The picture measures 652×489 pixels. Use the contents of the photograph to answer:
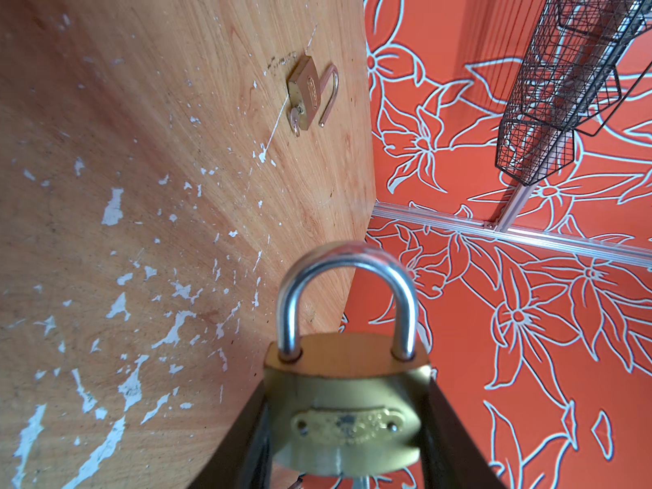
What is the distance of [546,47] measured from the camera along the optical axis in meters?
0.42

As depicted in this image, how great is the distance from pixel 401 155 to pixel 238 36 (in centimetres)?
58.7

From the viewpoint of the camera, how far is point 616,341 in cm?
64.3

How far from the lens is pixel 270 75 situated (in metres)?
0.26

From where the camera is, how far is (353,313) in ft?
2.67

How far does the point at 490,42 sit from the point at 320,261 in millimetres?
581

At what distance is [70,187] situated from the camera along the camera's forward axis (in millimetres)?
137

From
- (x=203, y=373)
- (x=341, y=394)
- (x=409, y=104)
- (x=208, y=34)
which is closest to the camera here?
(x=341, y=394)

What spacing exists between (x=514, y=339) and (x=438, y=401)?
0.79m

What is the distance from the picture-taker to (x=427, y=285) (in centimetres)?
80.7

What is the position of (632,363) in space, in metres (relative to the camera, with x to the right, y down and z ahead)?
(0.734, 0.268, 0.617)

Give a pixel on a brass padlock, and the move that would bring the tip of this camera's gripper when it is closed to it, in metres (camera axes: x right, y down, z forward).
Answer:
(348, 401), offset (0.001, -0.009, -0.023)

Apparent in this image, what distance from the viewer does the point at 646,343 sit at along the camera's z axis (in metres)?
0.63

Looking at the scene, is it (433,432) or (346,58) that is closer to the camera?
(433,432)

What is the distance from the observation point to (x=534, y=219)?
29.38 inches

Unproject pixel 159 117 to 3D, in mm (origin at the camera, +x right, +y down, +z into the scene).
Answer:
(-99, -71, 168)

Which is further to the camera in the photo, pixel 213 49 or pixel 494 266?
pixel 494 266

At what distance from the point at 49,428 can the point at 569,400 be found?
88.7 centimetres
